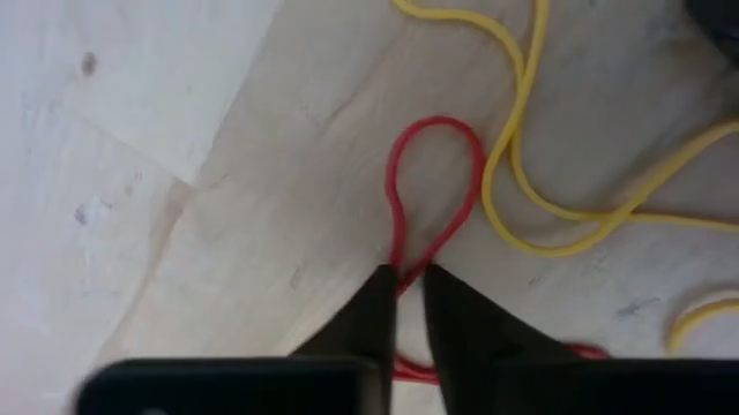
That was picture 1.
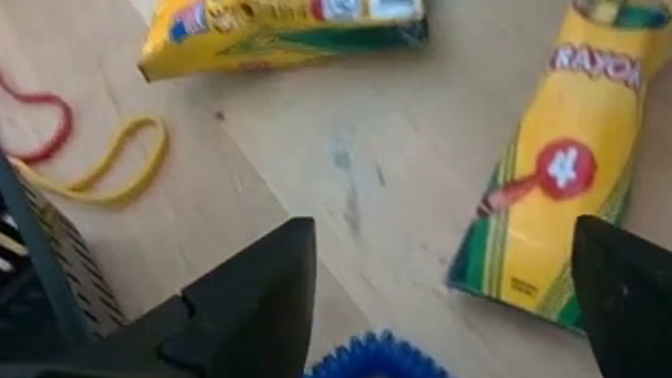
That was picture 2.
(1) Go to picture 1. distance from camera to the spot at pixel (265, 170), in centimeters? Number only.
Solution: 10.0
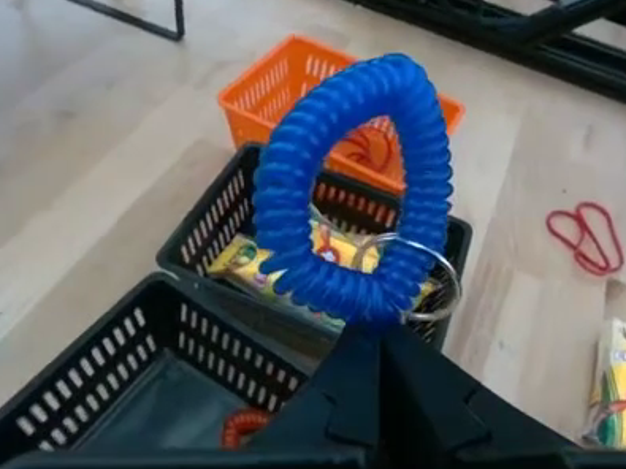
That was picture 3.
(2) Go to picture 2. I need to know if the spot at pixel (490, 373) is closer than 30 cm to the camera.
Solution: yep
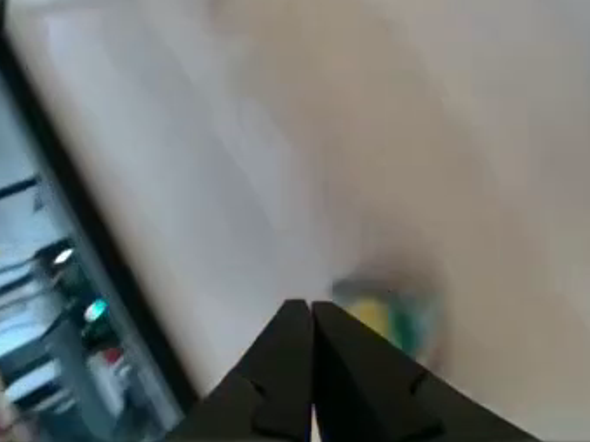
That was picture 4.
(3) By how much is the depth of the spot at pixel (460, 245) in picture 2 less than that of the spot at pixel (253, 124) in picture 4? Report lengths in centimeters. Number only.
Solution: 4.8
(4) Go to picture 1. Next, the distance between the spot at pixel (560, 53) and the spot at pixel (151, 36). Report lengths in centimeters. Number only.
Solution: 9.6
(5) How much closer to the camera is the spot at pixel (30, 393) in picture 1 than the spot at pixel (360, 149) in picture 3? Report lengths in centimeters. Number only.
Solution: 28.1
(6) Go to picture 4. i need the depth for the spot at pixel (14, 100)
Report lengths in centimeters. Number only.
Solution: 36.3
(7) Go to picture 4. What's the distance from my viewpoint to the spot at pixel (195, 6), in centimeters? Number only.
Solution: 20.0
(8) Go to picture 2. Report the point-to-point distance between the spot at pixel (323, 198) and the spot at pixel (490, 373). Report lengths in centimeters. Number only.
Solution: 6.9
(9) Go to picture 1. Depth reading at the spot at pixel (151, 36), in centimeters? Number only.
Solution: 9.0
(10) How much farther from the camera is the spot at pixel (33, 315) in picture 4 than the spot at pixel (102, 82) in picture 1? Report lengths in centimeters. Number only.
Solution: 268.1
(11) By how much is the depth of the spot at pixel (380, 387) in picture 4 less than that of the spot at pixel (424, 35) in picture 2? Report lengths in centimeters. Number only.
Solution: 11.5
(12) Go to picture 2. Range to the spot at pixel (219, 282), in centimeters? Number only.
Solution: 8.0
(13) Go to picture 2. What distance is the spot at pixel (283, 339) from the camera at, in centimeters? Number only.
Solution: 8.7
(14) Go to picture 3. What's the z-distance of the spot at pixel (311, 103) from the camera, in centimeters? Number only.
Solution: 9.5
